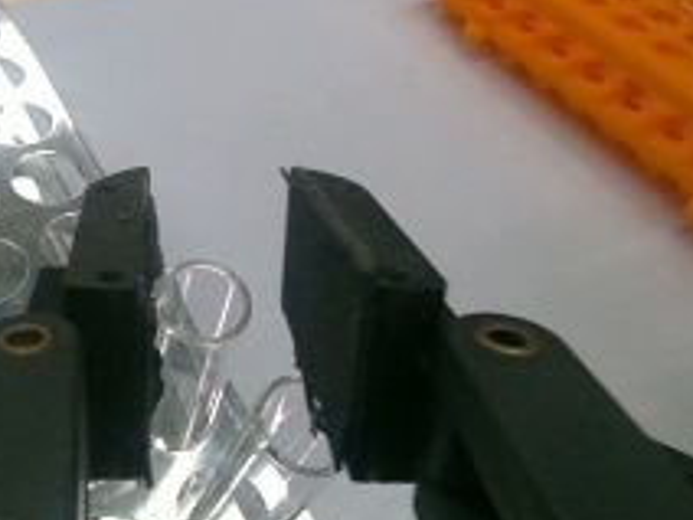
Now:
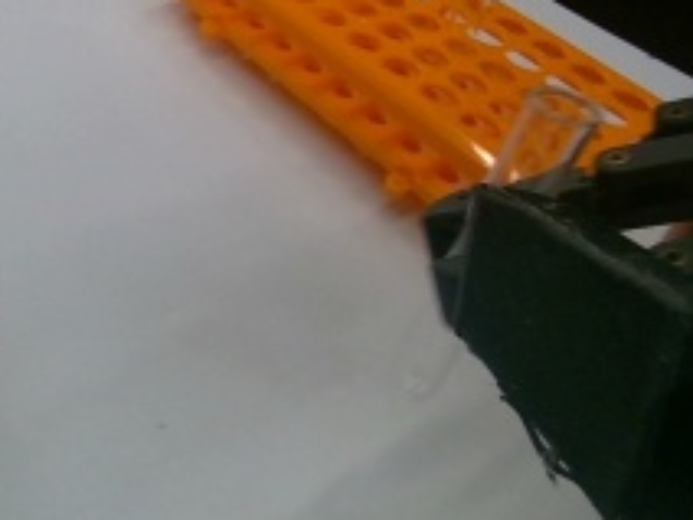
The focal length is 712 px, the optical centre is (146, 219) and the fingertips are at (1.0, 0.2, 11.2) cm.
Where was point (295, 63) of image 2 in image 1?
[574, 71]
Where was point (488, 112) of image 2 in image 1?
out of view
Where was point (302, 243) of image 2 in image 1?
[592, 262]
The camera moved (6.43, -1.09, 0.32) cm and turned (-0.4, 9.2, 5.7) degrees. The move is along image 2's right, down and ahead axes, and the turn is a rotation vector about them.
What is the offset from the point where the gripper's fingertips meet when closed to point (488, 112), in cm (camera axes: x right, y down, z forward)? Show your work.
Match in image 1: out of view, so can't triangulate
Estimated depth ≈ 30.2 cm
Right of the camera = (x - centre x) × depth / focal length = (488 - 146) × 30.2 / 712 = 14.5 cm
Down from the camera = (y - centre y) × depth / focal length = (112 - 219) × 30.2 / 712 = -4.5 cm
From the fingertips = (right, down, depth) - fingertips = (14.5, -4.5, 30.2) - (1.0, 0.2, 11.2) = (13.5, -4.7, 19.0) cm
If I closed now, would that point be between the fingertips? no
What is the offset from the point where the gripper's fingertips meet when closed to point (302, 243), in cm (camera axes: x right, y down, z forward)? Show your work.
Match in image 1: (592, 262)
Lens distortion: small
Corrected for the turn = (592, 262) rotated by (0.4, -9.2, -5.7) degrees = (448, 218)
Shift in x = 448 - 302 = 146 px
Pixels from centre = 448 - 146 = 302 px
Depth = (focal length × move right - pixels from centre × move ahead) / shift = (712 × 6.43 - 302 × 0.32) / 146 = (4578.16 - 96.64) / 146 = 4481.52 / 146 = 30.7 cm
Right of the camera = (x - centre x) × depth / focal length = (302 - 146) × 30.7 / 712 = 6.7 cm
Down from the camera = (y - centre y) × depth / focal length = (243 - 219) × 30.7 / 712 = 1.0 cm
From the fingertips = (right, down, depth) - fingertips = (6.7, 1.0, 30.7) - (1.0, 0.2, 11.2) = (5.7, 0.8, 19.5) cm
If I closed now, would that point be between the fingertips? no
